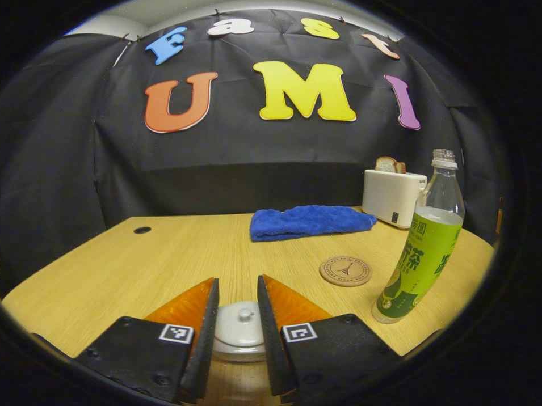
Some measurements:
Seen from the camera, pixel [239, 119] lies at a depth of 507 millimetres.
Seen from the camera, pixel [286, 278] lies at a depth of 242 millimetres.
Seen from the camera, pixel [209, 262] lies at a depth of 280 millimetres.
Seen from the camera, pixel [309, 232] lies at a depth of 376 millimetres.
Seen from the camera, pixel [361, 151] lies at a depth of 523 millimetres.
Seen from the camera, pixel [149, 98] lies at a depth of 478 millimetres.
